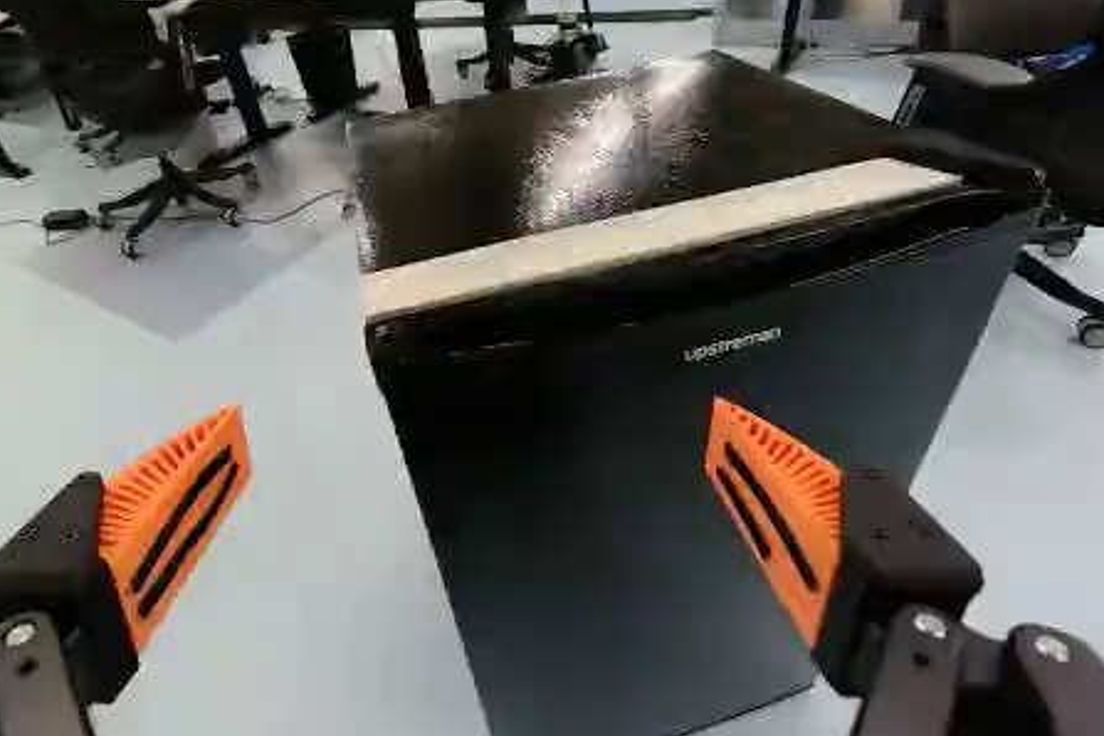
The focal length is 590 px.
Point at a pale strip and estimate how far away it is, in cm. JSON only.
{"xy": [653, 238], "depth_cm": 40.2}
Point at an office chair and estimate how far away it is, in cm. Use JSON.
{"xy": [1060, 107], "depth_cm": 124.1}
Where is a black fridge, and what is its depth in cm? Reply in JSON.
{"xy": [529, 156], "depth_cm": 53.2}
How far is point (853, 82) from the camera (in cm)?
275.4
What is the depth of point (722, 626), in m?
0.650
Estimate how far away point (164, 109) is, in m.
1.969
